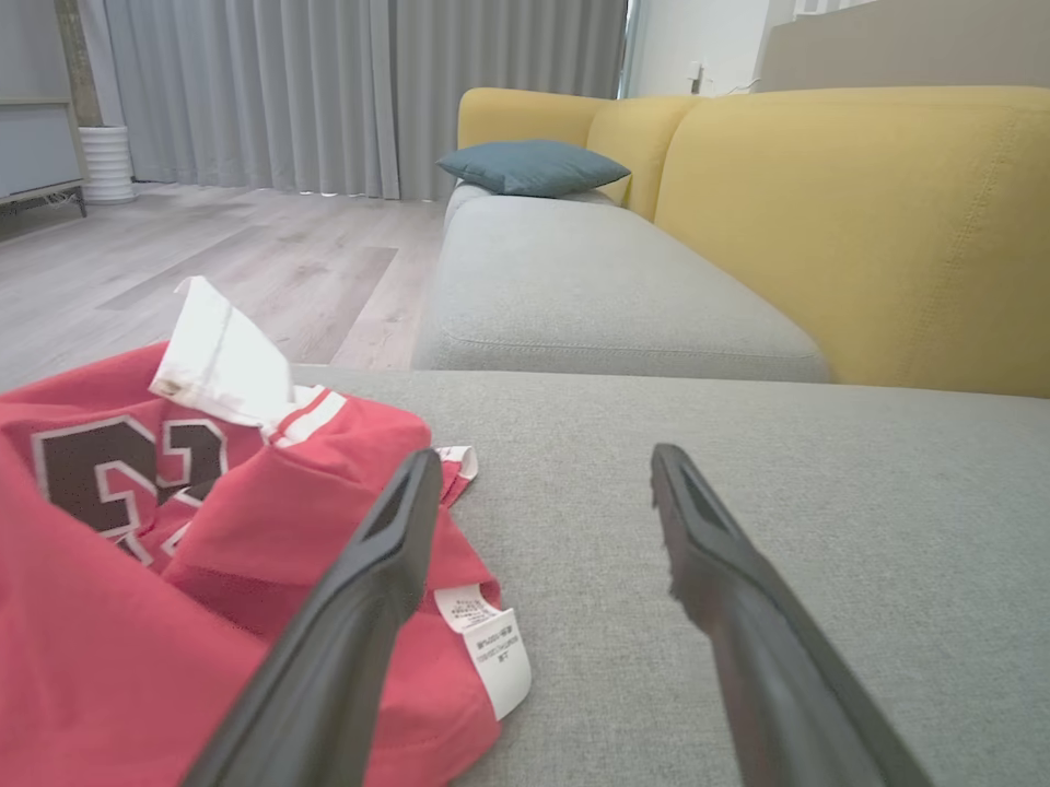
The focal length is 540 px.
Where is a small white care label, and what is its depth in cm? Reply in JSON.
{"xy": [483, 645], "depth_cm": 20.5}
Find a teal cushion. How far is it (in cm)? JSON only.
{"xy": [533, 167], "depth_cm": 162.4}
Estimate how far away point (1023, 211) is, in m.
0.571
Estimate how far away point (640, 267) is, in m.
0.891
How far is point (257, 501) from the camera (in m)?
0.162
